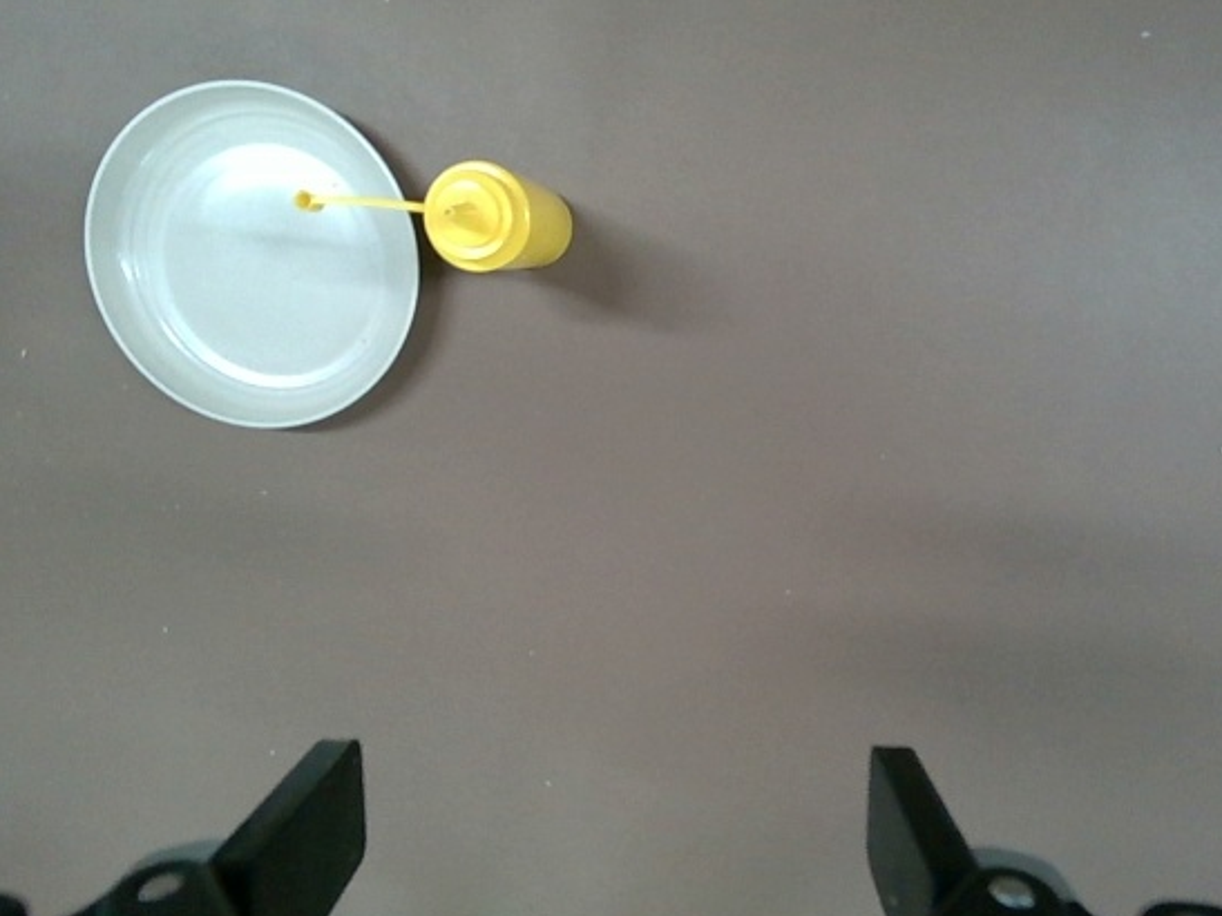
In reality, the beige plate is 0.197 meters wide.
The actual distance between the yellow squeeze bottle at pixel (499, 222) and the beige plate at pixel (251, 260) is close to 0.237 meters.
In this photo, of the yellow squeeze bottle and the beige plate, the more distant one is the beige plate.
